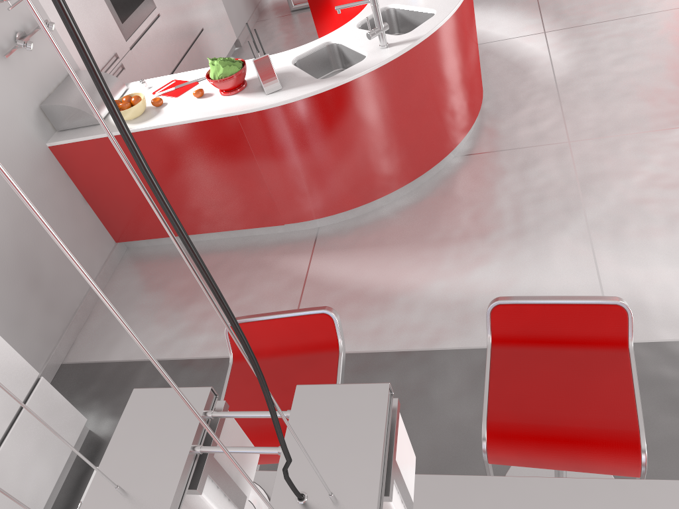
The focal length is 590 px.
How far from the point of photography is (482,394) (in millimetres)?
2494

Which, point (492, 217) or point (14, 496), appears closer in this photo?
point (14, 496)

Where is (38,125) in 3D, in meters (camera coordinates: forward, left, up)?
(3.33, 1.70, 0.73)

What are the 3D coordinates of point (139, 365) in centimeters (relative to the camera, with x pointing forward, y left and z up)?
(315, 107, -60)

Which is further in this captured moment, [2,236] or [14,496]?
[2,236]

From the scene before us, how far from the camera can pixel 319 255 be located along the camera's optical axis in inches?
134

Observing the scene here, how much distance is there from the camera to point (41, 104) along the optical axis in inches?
132

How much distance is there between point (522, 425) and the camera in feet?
5.14

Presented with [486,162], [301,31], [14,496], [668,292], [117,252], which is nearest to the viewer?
[14,496]

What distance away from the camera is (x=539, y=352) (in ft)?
5.62

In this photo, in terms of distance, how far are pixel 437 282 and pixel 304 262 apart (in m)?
0.80

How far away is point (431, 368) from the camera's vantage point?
2655 mm

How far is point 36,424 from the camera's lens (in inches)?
100

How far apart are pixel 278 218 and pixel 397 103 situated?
0.97 meters

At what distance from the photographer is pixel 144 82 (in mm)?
3522

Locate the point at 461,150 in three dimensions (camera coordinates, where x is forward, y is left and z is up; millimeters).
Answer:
(3773, -781, 666)

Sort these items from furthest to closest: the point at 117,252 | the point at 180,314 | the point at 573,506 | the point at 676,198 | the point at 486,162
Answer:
the point at 117,252
the point at 486,162
the point at 180,314
the point at 676,198
the point at 573,506

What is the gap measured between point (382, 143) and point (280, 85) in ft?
2.12

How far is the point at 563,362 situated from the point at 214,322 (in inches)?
80.9

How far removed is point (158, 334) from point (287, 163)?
120 cm

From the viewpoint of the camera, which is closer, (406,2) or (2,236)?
(2,236)

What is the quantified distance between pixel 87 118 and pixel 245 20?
3.36 metres

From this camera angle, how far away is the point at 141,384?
3.05 metres
